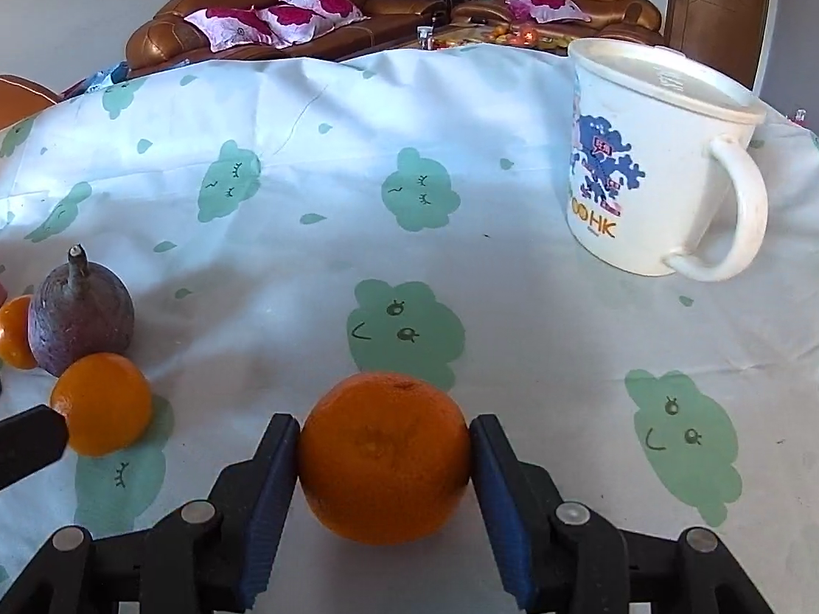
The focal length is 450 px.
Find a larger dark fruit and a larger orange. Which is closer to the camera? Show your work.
Larger dark fruit: at (82, 311), depth ~ 14.7 cm
Larger orange: at (385, 441), depth ~ 10.2 cm
Depths: 10.2 < 14.7
Closer: larger orange
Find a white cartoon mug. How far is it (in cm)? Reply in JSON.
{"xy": [664, 128], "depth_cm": 14.1}
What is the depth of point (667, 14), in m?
2.562
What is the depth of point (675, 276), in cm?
19.3
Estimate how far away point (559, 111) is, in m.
0.251
